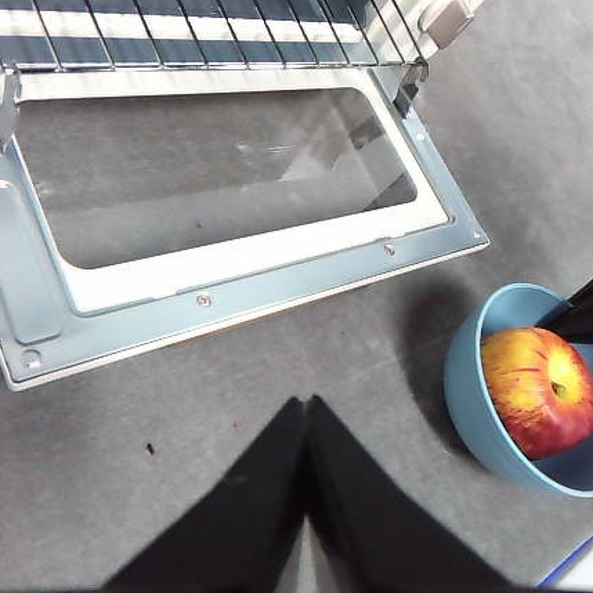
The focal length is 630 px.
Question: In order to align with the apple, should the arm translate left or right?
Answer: right

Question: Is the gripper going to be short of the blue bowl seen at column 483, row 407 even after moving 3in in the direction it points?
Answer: yes

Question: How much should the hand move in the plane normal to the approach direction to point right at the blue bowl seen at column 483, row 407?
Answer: right by 3.6in; down by 4.6in

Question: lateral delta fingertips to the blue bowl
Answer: right by 3.6in

